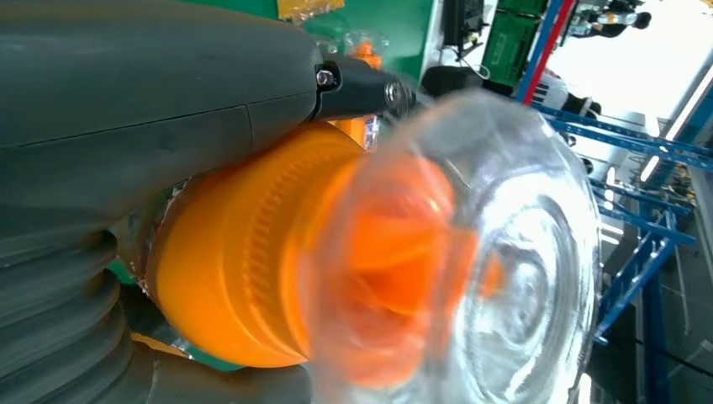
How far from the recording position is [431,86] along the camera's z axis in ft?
2.69

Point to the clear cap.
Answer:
(496, 260)
